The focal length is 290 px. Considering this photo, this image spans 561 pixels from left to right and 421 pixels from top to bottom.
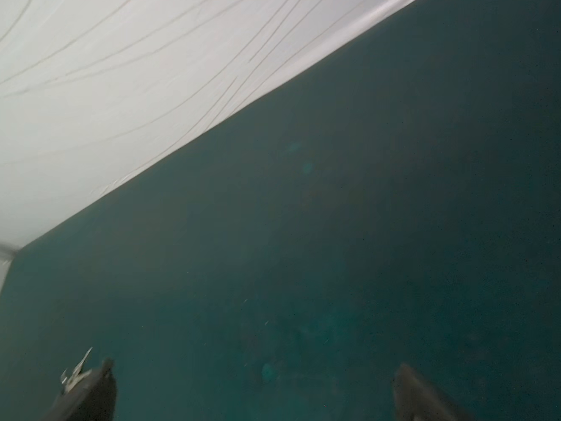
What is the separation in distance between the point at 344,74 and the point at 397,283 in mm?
272

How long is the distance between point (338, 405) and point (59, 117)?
0.56 m

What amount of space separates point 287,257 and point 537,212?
20.9cm

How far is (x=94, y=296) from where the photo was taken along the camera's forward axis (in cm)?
46.3

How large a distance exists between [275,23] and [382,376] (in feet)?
1.37

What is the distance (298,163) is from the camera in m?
0.37

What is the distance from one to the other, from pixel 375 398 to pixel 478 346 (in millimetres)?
82

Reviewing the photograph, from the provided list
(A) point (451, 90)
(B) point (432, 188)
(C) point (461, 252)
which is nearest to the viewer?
(C) point (461, 252)

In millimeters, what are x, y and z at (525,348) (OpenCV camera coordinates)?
(161, 86, 202)

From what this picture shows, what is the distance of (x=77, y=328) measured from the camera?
17.57 inches

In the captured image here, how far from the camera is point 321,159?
0.35 m

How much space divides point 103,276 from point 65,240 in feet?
0.75

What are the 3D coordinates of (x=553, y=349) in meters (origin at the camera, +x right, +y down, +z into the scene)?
(0.173, 0.084, 0.197)

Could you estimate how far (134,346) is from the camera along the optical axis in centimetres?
36.9

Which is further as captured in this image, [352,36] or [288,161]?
[352,36]

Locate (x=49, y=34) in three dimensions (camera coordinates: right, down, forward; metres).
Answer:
(-0.309, -0.220, 0.362)

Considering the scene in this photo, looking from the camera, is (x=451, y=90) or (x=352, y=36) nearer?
(x=451, y=90)

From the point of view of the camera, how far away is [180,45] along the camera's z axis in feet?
1.33

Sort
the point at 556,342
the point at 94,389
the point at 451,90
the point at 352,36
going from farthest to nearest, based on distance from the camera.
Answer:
the point at 352,36
the point at 451,90
the point at 556,342
the point at 94,389

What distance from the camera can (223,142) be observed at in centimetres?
46.7

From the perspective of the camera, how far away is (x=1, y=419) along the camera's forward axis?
0.44m

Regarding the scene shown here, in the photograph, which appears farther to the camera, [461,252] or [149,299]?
[149,299]

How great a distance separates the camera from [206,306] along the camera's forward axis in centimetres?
34.1
